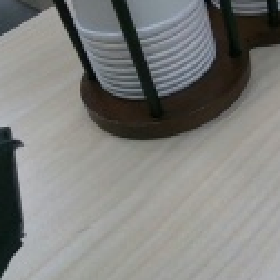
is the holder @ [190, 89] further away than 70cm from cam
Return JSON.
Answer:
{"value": false}
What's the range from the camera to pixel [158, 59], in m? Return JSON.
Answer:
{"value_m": 0.257}
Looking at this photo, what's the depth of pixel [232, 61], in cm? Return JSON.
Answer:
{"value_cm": 28.3}
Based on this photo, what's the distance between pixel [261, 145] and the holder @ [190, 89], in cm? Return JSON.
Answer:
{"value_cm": 5.4}
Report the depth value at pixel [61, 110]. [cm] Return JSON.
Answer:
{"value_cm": 31.2}
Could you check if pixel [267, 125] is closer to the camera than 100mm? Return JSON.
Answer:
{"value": false}
